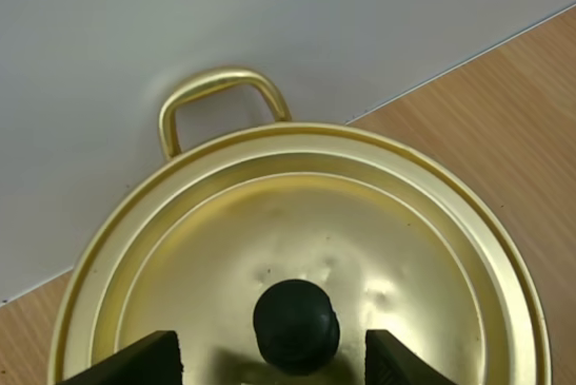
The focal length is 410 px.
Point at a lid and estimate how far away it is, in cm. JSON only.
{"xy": [340, 209], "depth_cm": 16.5}
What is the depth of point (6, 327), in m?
0.219
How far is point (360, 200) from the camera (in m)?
0.166
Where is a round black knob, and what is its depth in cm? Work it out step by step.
Location: (295, 324)
Edge pixels: (281, 283), (311, 373)
Size in pixels = sqrt((311 - 281)^2 + (373 - 283)^2) = 95 px
Physical size ≈ 3.0 cm
Depth = focal length * physical size / size in pixels = 410 * 3.0 / 95 = 12.9 cm
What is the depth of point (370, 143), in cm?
16.9
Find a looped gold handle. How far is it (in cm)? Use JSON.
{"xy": [214, 81], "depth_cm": 15.9}
